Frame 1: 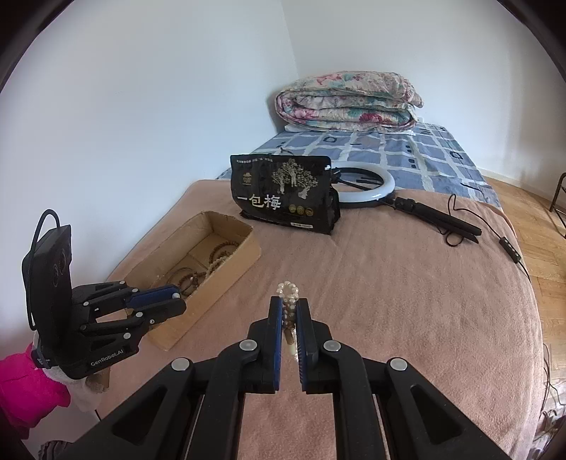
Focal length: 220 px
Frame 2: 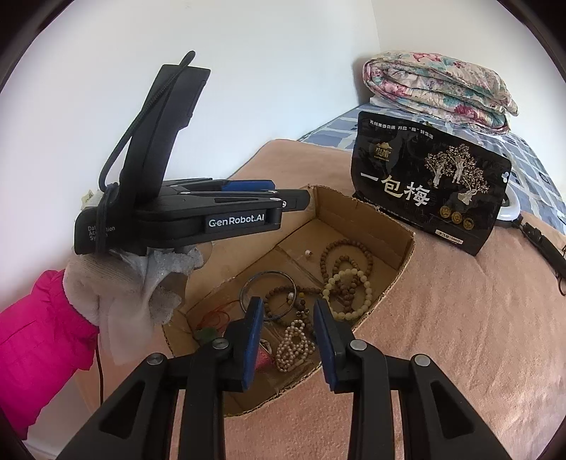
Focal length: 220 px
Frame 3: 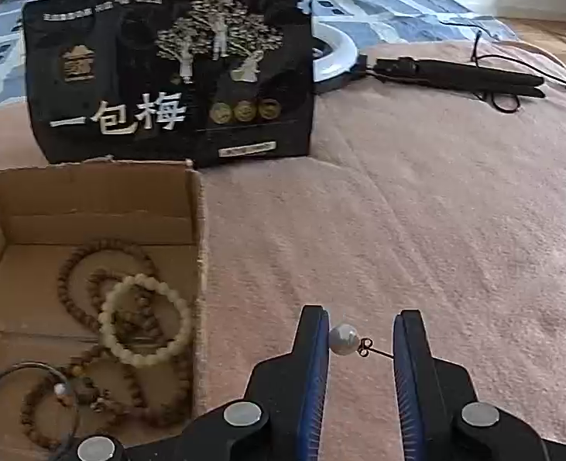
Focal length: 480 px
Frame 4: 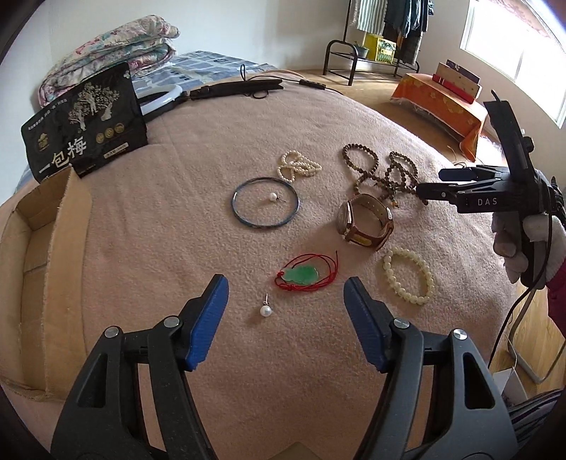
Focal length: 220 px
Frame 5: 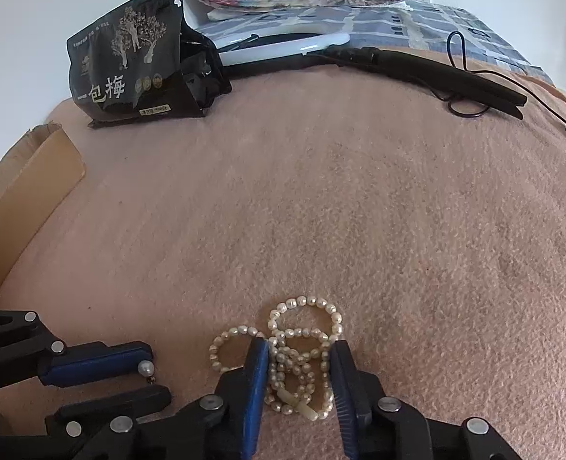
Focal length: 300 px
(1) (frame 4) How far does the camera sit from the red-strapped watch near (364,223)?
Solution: About 22.0 centimetres.
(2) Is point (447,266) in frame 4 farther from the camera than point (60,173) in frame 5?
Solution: No.
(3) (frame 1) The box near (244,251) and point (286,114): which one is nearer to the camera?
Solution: The box near (244,251).
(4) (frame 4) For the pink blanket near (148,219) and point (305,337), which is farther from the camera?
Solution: The pink blanket near (148,219).
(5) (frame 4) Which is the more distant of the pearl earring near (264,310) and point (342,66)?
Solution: Point (342,66).
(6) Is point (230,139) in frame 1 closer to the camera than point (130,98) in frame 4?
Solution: No.
